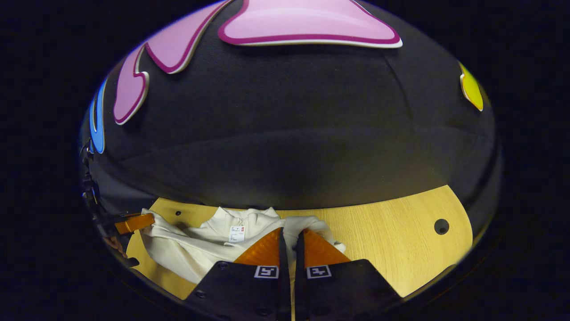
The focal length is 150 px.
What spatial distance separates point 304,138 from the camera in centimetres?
15.8

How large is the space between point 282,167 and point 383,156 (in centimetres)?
14.9

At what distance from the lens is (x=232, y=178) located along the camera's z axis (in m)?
0.22

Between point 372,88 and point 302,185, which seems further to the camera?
point 302,185

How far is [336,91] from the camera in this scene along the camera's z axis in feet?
0.37

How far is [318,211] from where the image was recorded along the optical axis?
311 millimetres

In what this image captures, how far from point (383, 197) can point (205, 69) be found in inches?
15.41

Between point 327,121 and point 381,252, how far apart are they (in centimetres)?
28.2

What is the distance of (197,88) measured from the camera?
0.10 meters

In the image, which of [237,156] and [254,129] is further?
[237,156]

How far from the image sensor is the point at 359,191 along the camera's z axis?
239mm

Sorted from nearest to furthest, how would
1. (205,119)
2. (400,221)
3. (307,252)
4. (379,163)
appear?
(307,252)
(205,119)
(379,163)
(400,221)

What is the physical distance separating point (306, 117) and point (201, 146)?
0.447 feet

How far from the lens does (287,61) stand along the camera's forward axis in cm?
9.1

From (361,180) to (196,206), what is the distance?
17.89 inches

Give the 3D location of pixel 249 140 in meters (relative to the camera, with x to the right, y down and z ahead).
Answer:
(-0.041, -0.031, 0.158)

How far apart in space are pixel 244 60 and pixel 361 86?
11.2cm

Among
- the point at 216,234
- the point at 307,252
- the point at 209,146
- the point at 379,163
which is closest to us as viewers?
the point at 307,252

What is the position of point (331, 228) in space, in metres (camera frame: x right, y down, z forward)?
(0.097, 0.155, 0.263)

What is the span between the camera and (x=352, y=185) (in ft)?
0.74

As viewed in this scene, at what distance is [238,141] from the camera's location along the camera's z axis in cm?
15.9

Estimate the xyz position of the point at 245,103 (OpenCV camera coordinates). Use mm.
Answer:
(-40, -67, 124)

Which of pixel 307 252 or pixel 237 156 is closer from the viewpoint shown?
pixel 307 252
